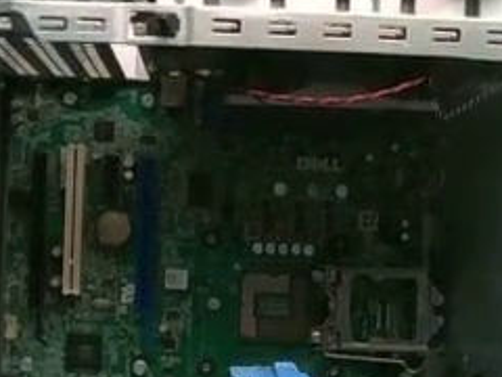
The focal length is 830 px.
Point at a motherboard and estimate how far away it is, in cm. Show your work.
Pixel: (195, 231)
Edge pixels: (4, 290), (435, 296)
Span in pixels = sqrt((435 - 4)**2 + (296 - 290)**2) = 431 px
Physical span ~ 24.7 cm
Depth = focal length * physical span / span in pixels = 830 * 24.7 / 431 = 47.6 cm
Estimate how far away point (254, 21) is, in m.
0.327
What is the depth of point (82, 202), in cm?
47.3
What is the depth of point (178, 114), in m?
0.481
